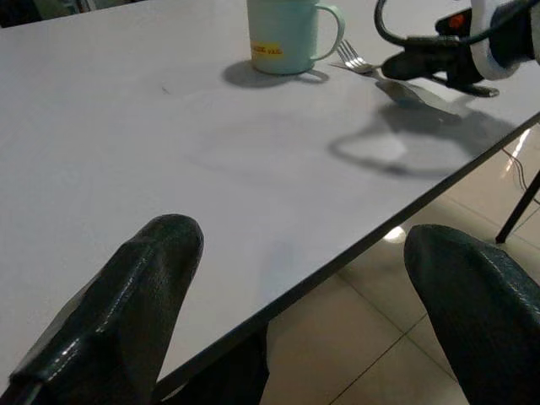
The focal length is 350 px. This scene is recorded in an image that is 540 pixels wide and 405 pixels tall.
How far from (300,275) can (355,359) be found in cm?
72.8

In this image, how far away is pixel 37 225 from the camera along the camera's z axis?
8.48 inches

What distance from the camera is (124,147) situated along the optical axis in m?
0.277

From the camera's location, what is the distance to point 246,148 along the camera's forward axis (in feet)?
0.892

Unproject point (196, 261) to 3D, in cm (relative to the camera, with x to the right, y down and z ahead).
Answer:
(-2.2, 1.7, 10.1)

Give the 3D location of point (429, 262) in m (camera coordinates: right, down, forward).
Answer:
(0.041, 0.016, 0.090)

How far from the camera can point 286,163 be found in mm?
259

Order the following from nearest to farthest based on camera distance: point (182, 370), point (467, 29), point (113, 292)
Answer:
1. point (113, 292)
2. point (182, 370)
3. point (467, 29)

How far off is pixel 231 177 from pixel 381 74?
218mm

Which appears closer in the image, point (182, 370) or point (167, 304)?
point (167, 304)

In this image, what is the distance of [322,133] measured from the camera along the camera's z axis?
287 millimetres

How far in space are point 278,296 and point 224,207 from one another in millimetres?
75

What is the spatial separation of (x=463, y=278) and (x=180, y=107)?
300 mm

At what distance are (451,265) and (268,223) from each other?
14.2cm

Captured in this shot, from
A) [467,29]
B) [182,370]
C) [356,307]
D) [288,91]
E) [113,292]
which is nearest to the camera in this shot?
[113,292]

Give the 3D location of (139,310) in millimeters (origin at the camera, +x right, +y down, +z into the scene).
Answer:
(-25, 21, 65)

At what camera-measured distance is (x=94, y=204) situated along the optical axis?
0.747 ft

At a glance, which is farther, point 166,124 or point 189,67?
point 189,67

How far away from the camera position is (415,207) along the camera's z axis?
23.1 centimetres

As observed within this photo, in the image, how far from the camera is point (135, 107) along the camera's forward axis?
326 millimetres

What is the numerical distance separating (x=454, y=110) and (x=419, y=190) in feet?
0.393

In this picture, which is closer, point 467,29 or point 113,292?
point 113,292

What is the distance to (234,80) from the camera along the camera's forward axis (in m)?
0.362
